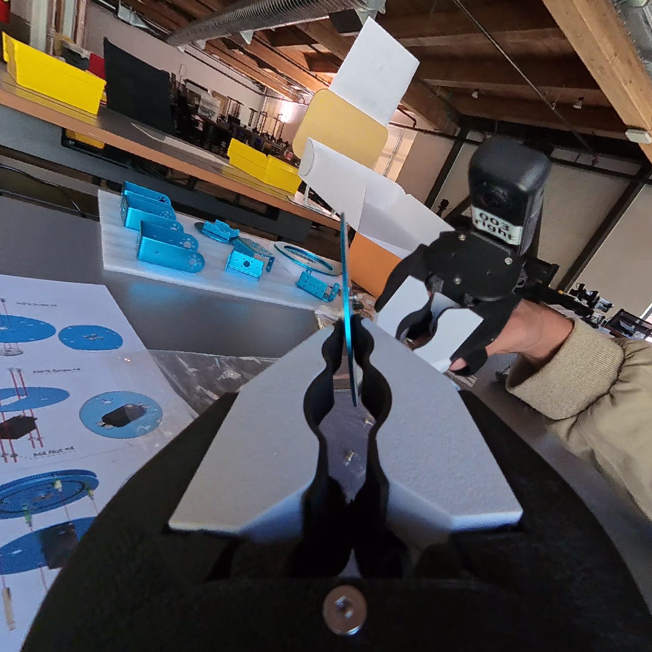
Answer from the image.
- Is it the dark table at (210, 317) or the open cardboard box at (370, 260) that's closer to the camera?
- The dark table.
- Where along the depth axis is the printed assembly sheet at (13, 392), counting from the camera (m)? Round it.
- Approx. 0.20 m.
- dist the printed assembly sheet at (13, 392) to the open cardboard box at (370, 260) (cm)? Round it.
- Approx. 58 cm.
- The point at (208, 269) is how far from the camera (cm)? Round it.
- Approx. 45 cm.
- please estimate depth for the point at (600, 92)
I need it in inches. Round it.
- Approx. 174 in.
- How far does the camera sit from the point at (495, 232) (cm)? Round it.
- Approx. 26 cm.
